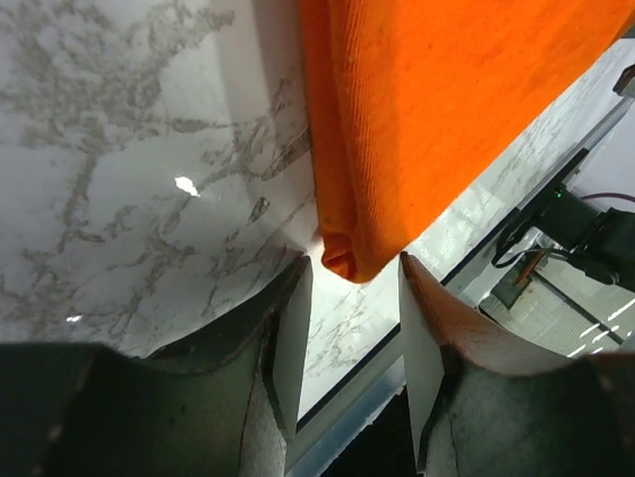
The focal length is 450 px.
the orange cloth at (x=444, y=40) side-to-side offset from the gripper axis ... 20 mm to the right.
